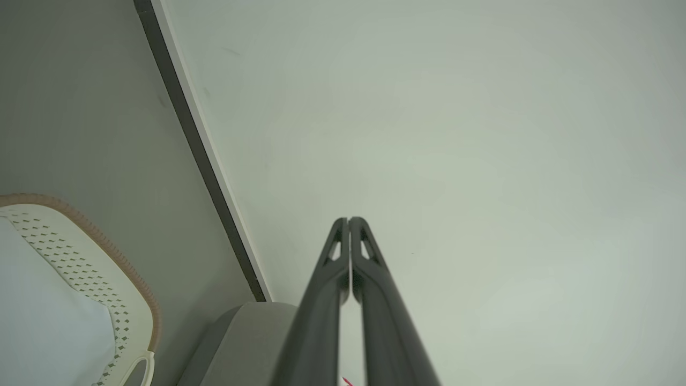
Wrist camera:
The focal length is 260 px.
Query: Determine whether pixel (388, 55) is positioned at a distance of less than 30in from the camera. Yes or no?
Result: Yes.
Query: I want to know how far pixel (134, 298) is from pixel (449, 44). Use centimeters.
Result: 74.1cm or so.
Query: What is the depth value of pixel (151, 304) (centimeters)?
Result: It's roughly 39.6cm from the lens.
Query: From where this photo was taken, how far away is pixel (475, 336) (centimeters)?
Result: 101.4cm from the camera.
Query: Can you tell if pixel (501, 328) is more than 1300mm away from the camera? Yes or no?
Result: No.
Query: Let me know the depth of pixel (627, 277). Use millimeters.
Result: 804mm, roughly.
